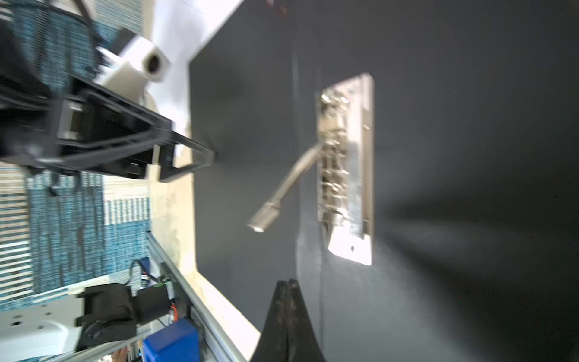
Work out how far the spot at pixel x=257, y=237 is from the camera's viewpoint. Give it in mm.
approx. 201 millimeters
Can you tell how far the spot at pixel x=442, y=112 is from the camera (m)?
approx. 0.091 meters
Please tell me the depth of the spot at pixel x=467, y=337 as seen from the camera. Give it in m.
approx. 0.090 meters
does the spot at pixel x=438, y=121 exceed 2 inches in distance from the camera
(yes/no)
yes
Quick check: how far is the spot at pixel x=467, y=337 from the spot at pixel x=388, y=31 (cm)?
approx. 14.1 centimeters
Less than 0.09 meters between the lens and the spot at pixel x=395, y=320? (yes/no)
no
